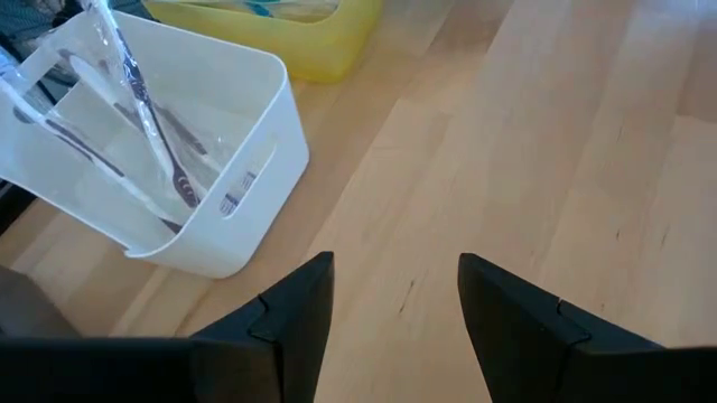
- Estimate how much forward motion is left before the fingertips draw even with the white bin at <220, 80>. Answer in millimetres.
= 182
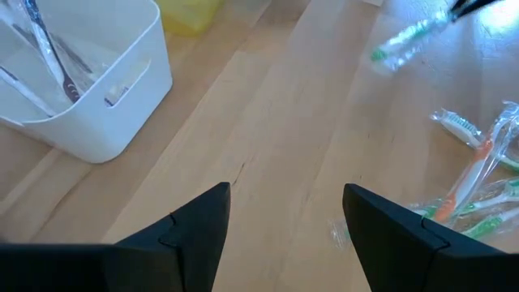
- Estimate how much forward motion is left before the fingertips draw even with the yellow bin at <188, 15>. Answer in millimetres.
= 242
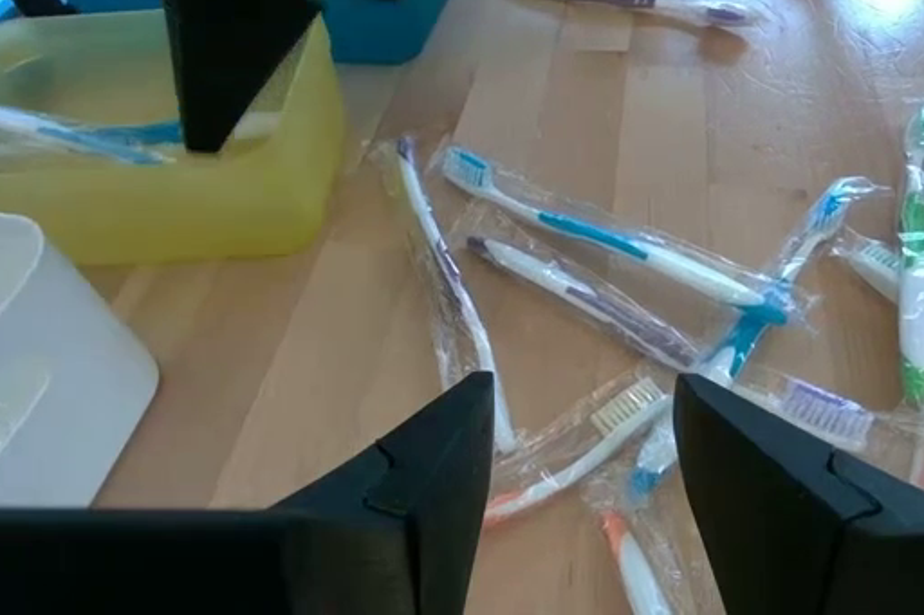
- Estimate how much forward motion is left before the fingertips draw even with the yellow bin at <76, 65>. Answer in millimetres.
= 274
